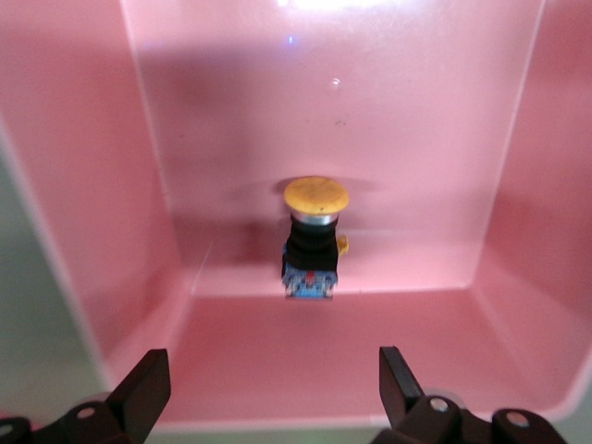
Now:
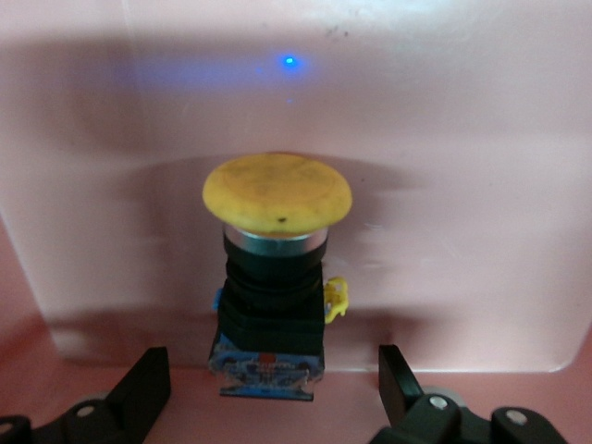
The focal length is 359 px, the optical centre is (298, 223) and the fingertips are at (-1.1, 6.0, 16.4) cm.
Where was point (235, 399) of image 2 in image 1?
[293, 301]
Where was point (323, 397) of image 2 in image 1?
[335, 302]
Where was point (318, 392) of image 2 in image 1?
[334, 298]
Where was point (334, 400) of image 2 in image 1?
[341, 304]
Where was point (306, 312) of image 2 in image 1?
[329, 250]
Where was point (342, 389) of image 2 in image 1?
[345, 300]
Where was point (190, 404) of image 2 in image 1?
[270, 305]
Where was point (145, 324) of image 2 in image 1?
[240, 267]
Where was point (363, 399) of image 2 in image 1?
[357, 304]
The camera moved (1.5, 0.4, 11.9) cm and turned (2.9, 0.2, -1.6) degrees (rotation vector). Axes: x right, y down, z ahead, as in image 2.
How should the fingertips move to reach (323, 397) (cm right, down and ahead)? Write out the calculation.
In image 1: (335, 302)
Lens distortion: small
Without the rotation = (335, 302) rotated by (-2.9, -0.2, 1.6) degrees = (332, 322)
Disparity in y = 322 - 397 = -75 px
Pixels from centre = 322 - 223 = 99 px
Depth = (focal length · move down - pixels from centre · move ahead) / disparity = (359 · 0.4 - 99 · 11.9) / (-75) = (143.6 - 1178.1) / (-75) = -1034.5 / (-75) = 13.8 cm
Right of the camera = (x - centre x) · depth / focal length = (323 - 298) · 13.8 / 359 = 1.0 cm
Down from the camera = (y - centre y) · depth / focal length = (397 - 223) · 13.8 / 359 = 6.7 cm
From the fingertips = (right, down, depth) - fingertips = (1.0, 6.7, 13.8) - (-1.1, 6.0, 16.4) = (2.1, 0.7, -2.6) cm
Between the fingers? maybe
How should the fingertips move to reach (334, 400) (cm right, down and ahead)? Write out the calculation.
In image 1: (341, 304)
Lens distortion: small
Without the rotation = (341, 304) rotated by (-2.9, -0.2, 1.6) degrees = (338, 324)
Disparity in y = 324 - 400 = -76 px
Pixels from centre = 324 - 223 = 101 px
Depth = (focal length · move down - pixels from centre · move ahead) / disparity = (359 · 0.4 - 101 · 11.9) / (-76) = (143.6 - 1201.9) / (-76) = -1058.3 / (-76) = 13.9 cm
Right of the camera = (x - centre x) · depth / focal length = (334 - 298) · 13.9 / 359 = 1.4 cm
Down from the camera = (y - centre y) · depth / focal length = (400 - 223) · 13.9 / 359 = 6.9 cm
From the fingertips = (right, down, depth) - fingertips = (1.4, 6.9, 13.9) - (-1.1, 6.0, 16.4) = (2.5, 0.9, -2.5) cm
Between the fingers? maybe
